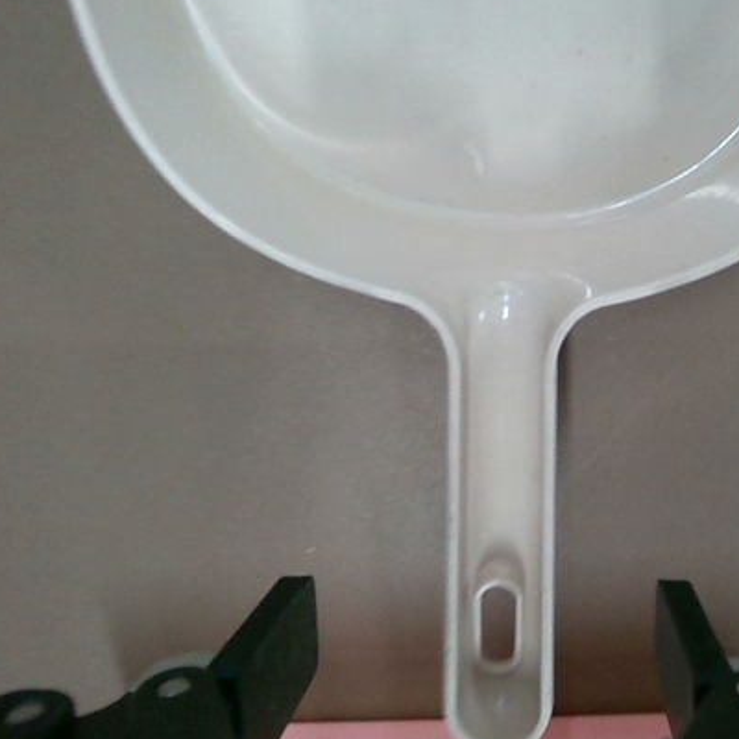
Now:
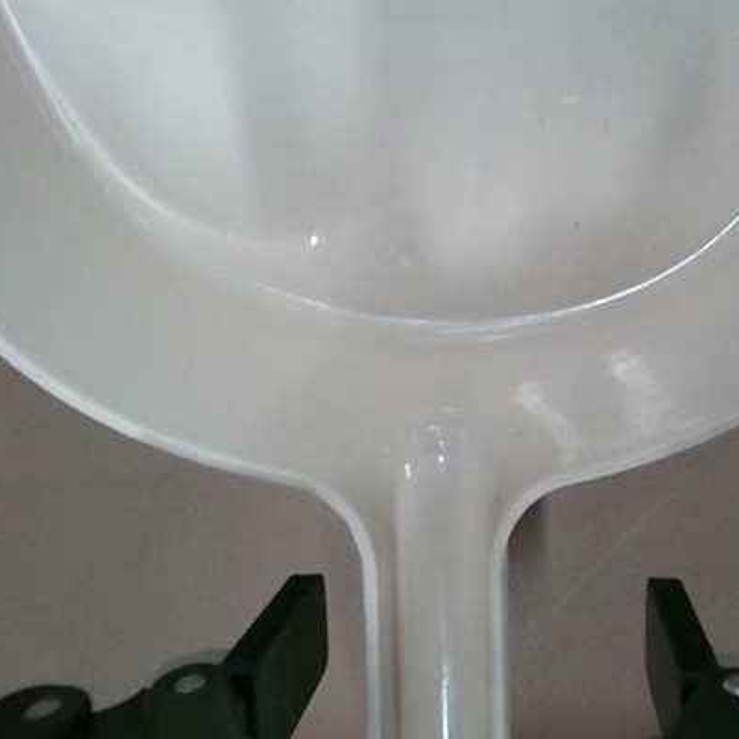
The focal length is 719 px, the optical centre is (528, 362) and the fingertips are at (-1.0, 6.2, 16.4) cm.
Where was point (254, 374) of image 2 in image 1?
[359, 238]
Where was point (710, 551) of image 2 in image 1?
[705, 426]
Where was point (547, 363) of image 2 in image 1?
[581, 239]
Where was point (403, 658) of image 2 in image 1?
[473, 452]
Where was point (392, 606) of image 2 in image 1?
[467, 403]
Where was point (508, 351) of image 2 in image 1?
[550, 234]
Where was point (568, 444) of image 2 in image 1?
[599, 283]
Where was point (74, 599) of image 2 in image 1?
[170, 451]
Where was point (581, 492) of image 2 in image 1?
[601, 369]
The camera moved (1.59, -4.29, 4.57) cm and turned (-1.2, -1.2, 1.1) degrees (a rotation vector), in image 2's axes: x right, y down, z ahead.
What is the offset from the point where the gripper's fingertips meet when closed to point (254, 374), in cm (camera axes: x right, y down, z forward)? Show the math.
In image 1: (359, 238)
Lens distortion: small
Without the rotation = (359, 238) rotated by (1.2, 1.2, -1.1) degrees = (372, 226)
Parallax in y = 226 - 374 = -148 px
Pixels from centre = 226 - 362 = -136 px
Depth = (focal length * move down - pixels from centre * move ahead) / parallax = (719 * (-4.29) - (-136) * 4.57) / (-148) = (-3084.51 - (-621.52)) / (-148) = -2462.99 / (-148) = 16.6 cm
Right of the camera = (x - centre x) * depth / focal length = (254 - 528) * 16.6 / 719 = -6.3 cm
Down from the camera = (y - centre y) * depth / focal length = (374 - 362) * 16.6 / 719 = 0.3 cm
Offset = (right, down, depth) - fingertips = (-6.3, 0.3, 16.6) - (-1.0, 6.2, 16.4) = (-5.3, -5.9, 0.2) cm
Between the fingers? no
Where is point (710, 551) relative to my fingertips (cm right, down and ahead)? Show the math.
In image 1: (705, 426)
Lens distortion: small
Without the rotation = (705, 426) rotated by (1.2, 1.2, -1.1) degrees = (722, 408)
Parallax in y = 408 - 551 = -143 px
Pixels from centre = 408 - 362 = 46 px
Depth = (focal length * move down - pixels from centre * move ahead) / parallax = (719 * (-4.29) - 46 * 4.57) / (-143) = (-3084.51 - 210.22) / (-143) = -3294.73 / (-143) = 23.0 cm
Right of the camera = (x - centre x) * depth / focal length = (710 - 528) * 23.0 / 719 = 5.8 cm
Down from the camera = (y - centre y) * depth / focal length = (551 - 362) * 23.0 / 719 = 6.0 cm
Offset = (right, down, depth) - fingertips = (5.8, 6.0, 23.0) - (-1.0, 6.2, 16.4) = (6.8, -0.2, 6.6) cm
Between the fingers? no
